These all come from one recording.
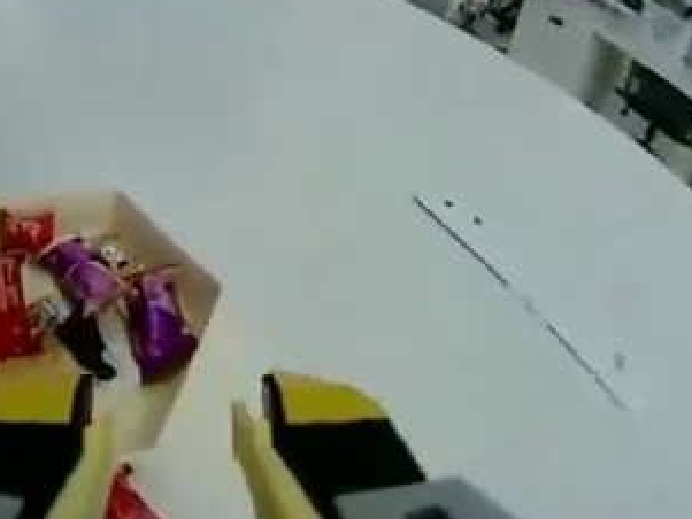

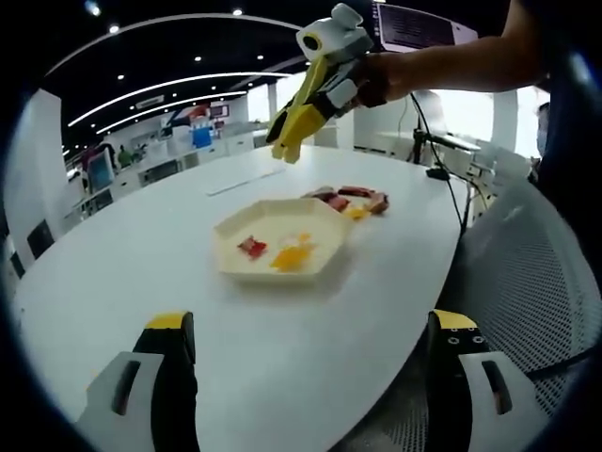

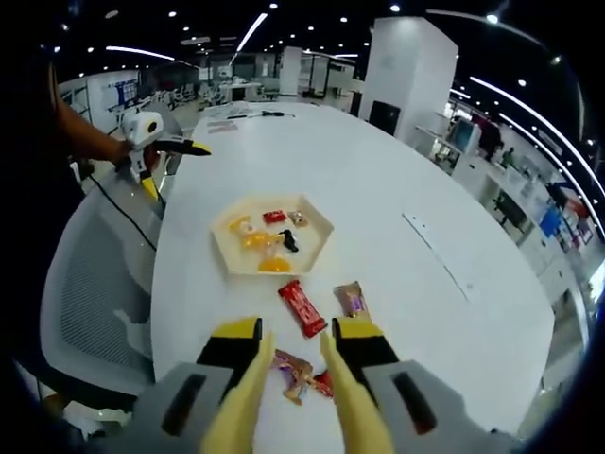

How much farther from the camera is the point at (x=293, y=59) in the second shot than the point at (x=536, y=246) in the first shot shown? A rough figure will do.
335 centimeters.
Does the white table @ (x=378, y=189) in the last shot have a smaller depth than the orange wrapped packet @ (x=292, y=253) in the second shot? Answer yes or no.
No.
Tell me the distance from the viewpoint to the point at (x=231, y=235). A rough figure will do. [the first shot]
~36 centimeters.
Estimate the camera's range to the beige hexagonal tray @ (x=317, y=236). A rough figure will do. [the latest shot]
~37 centimeters.
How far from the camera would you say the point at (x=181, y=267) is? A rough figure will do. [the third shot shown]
~30 centimeters.
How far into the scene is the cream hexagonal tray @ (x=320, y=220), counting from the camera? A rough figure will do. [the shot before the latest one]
~35 centimeters.
